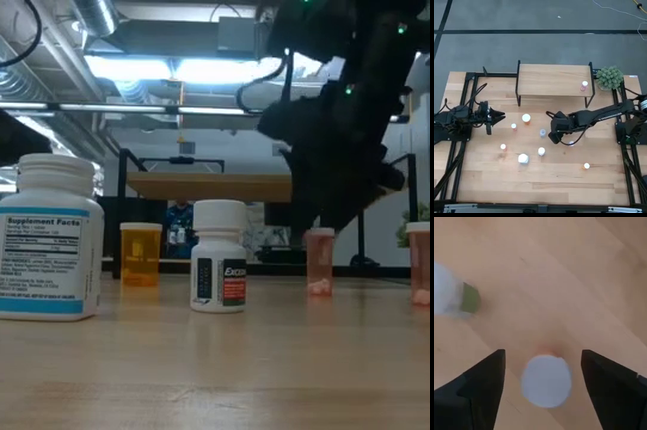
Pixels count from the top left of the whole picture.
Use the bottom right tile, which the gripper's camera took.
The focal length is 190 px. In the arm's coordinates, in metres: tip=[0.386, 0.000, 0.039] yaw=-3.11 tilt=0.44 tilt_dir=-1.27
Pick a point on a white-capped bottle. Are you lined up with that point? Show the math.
White-capped bottle: pixel (545, 381)
Spot straight below the gripper: (546, 356)
Offset right in the image ≈ 0.000 m
Offset up in the image ≈ -0.011 m
Image right, in the arm's axes = (cos(yaw), sin(yaw)) = (cos(-3.11), sin(-3.11)) = (-1.000, -0.032)
Image up, in the arm's axes = (-sin(yaw), cos(yaw)) = (0.032, -1.000)
Move = offset right × image right + offset up × image up = 0.000 × (-1.000, -0.032) + (-0.011) × (0.032, -1.000) = (0.000, 0.011) m
New position = tip + move = (0.386, 0.000) + (0.000, 0.011) = (0.386, 0.011) m
Distance to move = √(0.000² + 0.011²) = 0.011 m
Lined up (within 0.02 m)? 0.011 < 0.02, so yes
